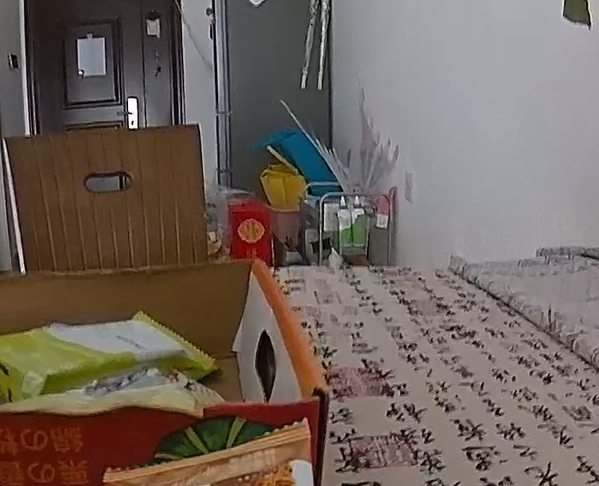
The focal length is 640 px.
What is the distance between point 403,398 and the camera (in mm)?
394

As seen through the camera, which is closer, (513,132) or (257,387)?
(257,387)

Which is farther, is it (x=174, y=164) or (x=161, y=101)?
(x=161, y=101)

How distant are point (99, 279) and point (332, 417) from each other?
185mm

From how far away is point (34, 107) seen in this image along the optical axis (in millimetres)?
4520

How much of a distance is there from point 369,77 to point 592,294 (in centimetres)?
194.0

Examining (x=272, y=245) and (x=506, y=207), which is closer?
(x=506, y=207)

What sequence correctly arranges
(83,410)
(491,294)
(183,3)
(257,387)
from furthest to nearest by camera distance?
(183,3)
(491,294)
(257,387)
(83,410)

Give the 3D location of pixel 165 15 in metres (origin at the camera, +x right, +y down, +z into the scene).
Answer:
(-0.942, -1.759, 4.586)

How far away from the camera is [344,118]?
9.485ft

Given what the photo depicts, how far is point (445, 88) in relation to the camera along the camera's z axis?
167.7 centimetres

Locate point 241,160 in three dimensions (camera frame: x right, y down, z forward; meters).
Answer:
(-0.277, -0.406, 3.132)

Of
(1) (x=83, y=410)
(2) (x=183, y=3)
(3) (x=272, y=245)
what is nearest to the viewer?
(1) (x=83, y=410)

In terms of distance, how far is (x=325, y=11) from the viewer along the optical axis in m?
3.058

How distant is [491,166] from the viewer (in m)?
1.426

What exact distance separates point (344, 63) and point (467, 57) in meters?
1.378

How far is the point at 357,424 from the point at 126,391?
173 mm

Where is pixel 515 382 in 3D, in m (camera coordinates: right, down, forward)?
(0.153, 0.091, 0.424)

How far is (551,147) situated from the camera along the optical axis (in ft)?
3.792

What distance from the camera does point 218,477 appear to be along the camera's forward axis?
0.144 meters

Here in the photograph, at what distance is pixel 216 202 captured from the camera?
6.784ft

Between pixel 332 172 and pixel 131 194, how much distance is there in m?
1.513

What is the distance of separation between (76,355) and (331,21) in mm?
3008
